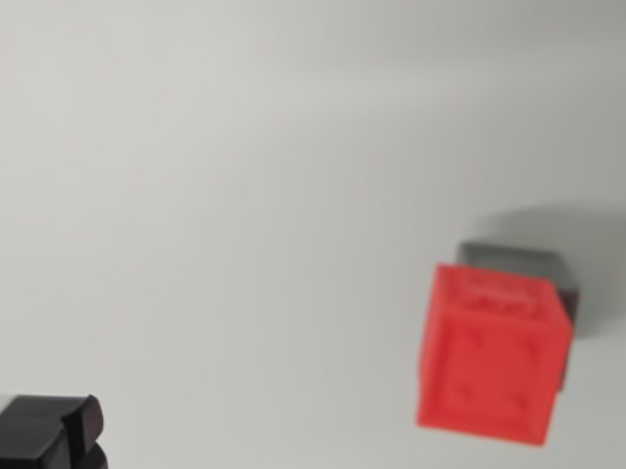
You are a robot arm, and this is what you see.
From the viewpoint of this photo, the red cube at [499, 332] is 29.9cm away.
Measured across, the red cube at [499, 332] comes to 5.7cm.
